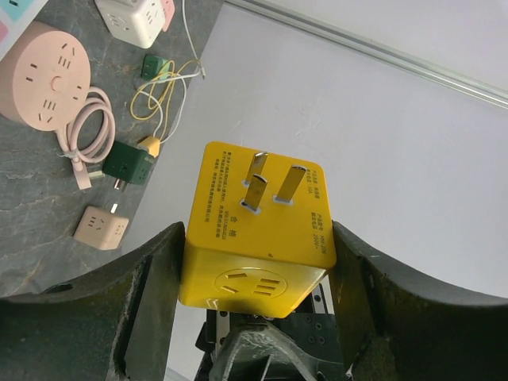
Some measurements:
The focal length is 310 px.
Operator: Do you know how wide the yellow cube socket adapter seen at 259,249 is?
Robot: 0.057 meters
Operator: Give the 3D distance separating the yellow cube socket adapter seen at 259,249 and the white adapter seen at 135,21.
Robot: 0.357 meters
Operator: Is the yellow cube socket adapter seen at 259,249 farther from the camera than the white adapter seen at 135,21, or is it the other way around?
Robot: the white adapter
